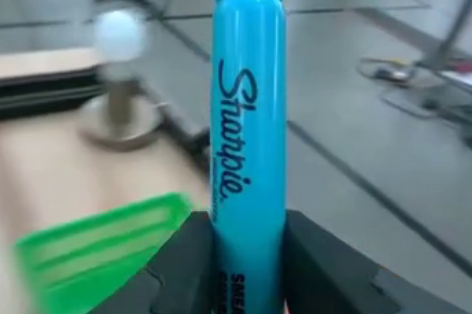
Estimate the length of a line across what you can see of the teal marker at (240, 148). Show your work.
True size ≈ 1.5 cm
Edge pixels: (211, 148), (286, 148)
Size in the image = 286 - 211 = 75 px
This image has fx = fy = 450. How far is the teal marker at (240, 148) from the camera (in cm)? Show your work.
Distance from the camera = focal length × true size / size in the image = 450 × 1.5 / 75 = 9.0 cm
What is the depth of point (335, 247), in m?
0.083
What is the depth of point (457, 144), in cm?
253.9
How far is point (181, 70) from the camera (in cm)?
265.2
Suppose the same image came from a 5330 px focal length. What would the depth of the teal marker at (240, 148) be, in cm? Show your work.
Distance from the camera = focal length × true size / size in the image = 5330 × 1.5 / 75 = 106.6 cm
